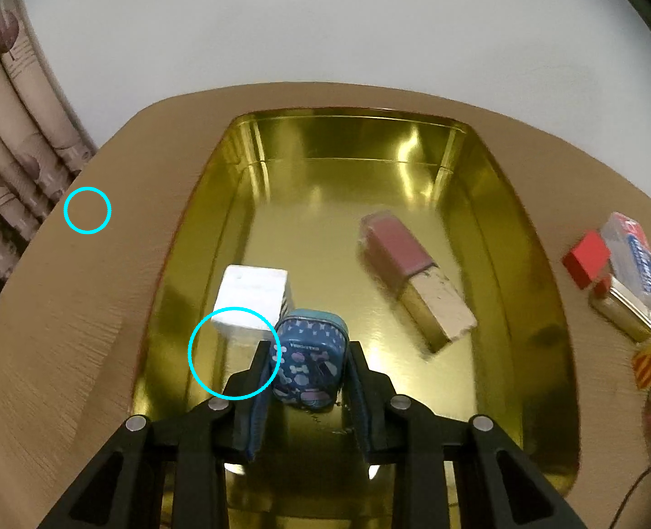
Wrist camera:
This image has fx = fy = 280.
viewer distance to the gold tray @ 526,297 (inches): 5
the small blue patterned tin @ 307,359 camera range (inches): 4
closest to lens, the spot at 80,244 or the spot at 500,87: spot at 80,244
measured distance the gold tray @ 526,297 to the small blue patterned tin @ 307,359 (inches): 5
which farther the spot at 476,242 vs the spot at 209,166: spot at 476,242
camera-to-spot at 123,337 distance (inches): 6
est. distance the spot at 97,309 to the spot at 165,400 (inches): 5
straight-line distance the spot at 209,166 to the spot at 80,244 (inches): 7
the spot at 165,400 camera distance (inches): 4
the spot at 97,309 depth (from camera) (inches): 6
